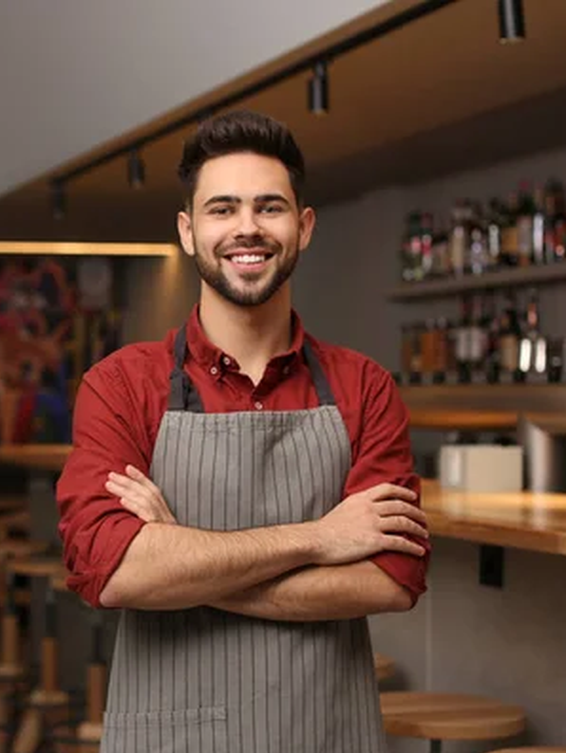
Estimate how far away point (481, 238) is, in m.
6.492
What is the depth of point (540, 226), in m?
6.113
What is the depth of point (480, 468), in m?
4.328
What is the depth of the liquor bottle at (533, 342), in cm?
603.5
